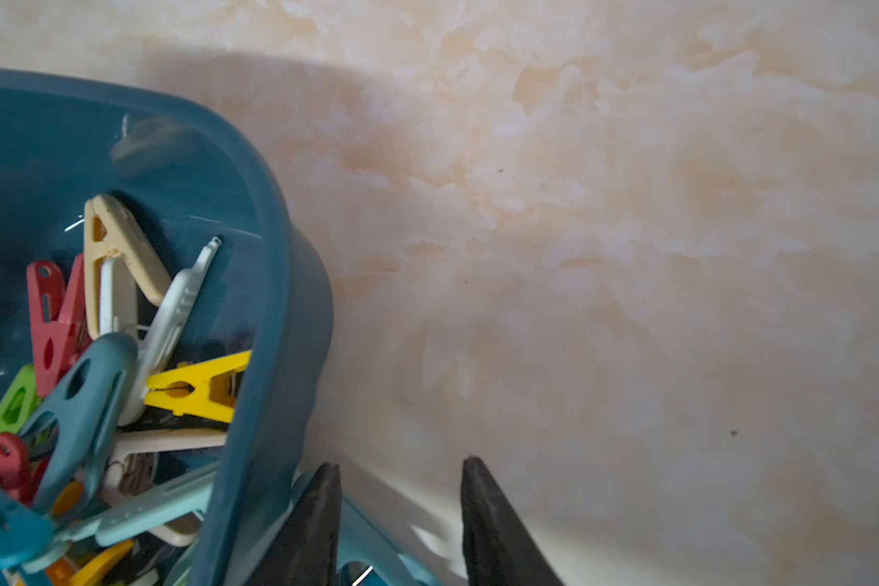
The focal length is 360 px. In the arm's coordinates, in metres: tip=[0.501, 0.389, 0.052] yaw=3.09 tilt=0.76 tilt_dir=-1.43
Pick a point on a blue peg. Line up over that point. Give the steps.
Blue peg: at (389, 567)
Going straight down, the gripper lands at: (422, 464)
Gap right in the image ≈ -0.010 m
Gap up in the image ≈ -0.026 m
Image right, in the arm's axes = (cos(yaw), sin(yaw)) = (cos(3.09), sin(3.09)) = (-0.999, 0.052)
Image up, in the arm's axes = (-sin(yaw), cos(yaw)) = (-0.052, -0.999)
Move = gap right × image right + gap up × image up = -0.010 × (-0.999, 0.052) + (-0.026) × (-0.052, -0.999) = (0.011, 0.025) m
Target = tip + move = (0.501, 0.389) + (0.011, 0.025) = (0.512, 0.414) m
Length of the move = √(0.011² + 0.025²) = 0.027 m
Lined up to begin with (within 0.02 m)? 0.027 ≥ 0.02, so no
